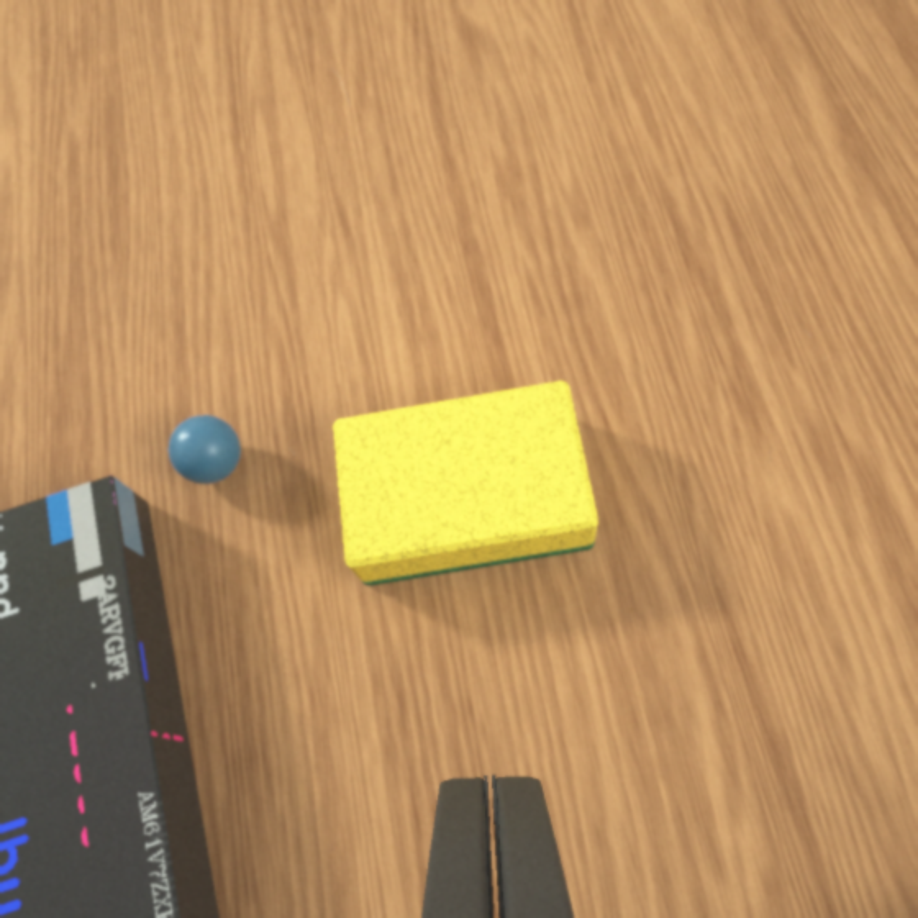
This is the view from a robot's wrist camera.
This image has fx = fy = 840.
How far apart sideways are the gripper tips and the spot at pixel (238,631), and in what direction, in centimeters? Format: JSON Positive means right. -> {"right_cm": -8.9}
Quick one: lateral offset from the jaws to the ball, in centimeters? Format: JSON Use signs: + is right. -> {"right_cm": -10.2}
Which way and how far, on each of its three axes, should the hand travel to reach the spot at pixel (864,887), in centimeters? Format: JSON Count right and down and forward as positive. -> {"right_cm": 12.3, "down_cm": 11.7, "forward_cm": 10.2}
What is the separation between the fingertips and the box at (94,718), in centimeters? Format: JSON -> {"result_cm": 19.4}
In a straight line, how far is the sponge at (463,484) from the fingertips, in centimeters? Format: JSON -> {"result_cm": 17.0}
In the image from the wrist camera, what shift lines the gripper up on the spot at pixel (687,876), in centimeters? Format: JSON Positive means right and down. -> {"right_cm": 6.9, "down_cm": 11.8}
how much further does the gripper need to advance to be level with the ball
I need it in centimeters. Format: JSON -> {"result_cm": 19.4}
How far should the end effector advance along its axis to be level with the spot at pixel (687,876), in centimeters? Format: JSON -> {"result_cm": 10.8}
